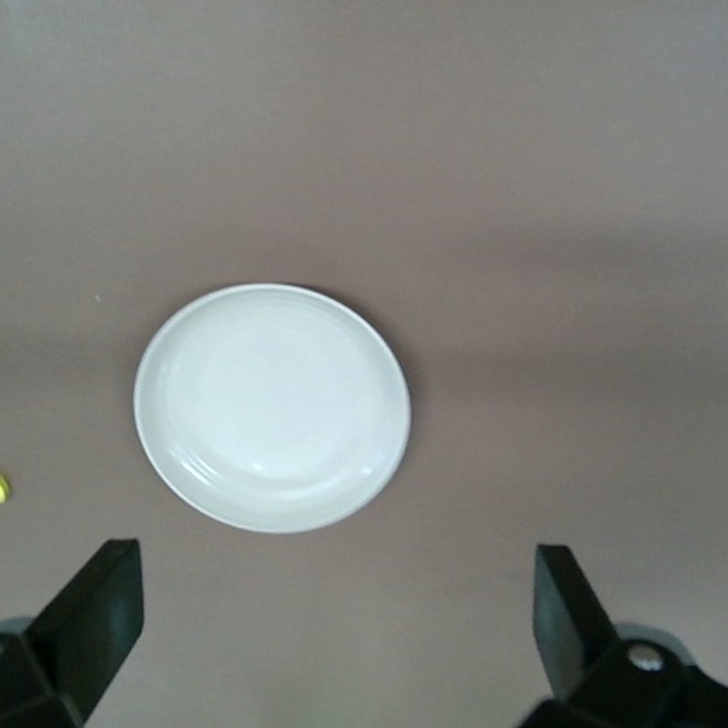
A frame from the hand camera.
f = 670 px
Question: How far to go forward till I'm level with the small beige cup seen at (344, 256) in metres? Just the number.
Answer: not in this picture

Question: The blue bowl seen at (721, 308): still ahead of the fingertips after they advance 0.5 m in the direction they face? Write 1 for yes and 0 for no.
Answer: not in view

